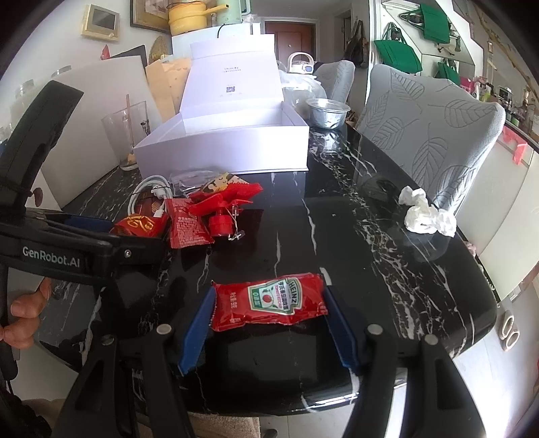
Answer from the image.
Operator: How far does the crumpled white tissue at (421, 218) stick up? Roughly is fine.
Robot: about 29 mm
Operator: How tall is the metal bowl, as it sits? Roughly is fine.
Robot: about 51 mm
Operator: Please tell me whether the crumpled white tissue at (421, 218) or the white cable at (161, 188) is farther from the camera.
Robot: the white cable
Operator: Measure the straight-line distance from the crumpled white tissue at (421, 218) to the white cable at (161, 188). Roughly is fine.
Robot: about 269 mm
